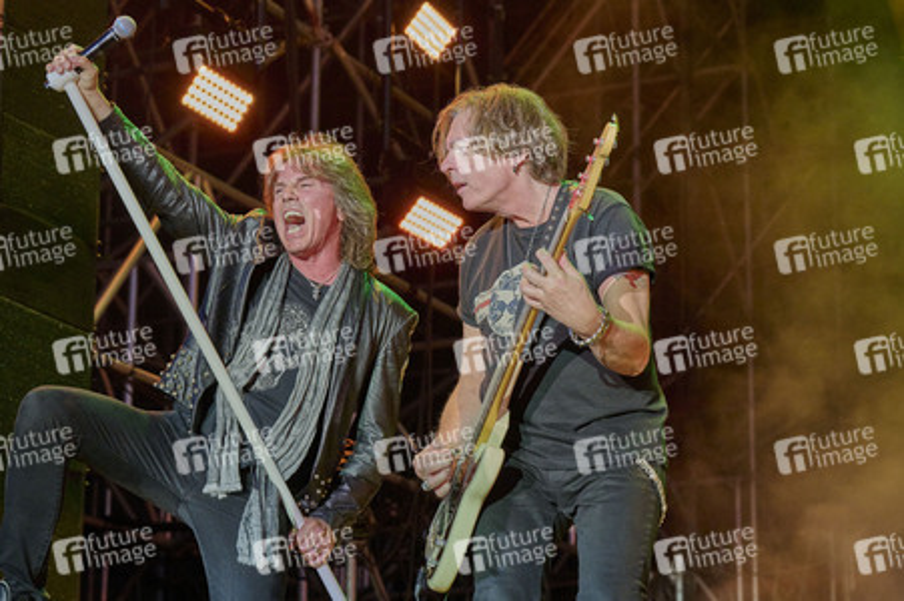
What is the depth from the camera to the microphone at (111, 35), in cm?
505.0
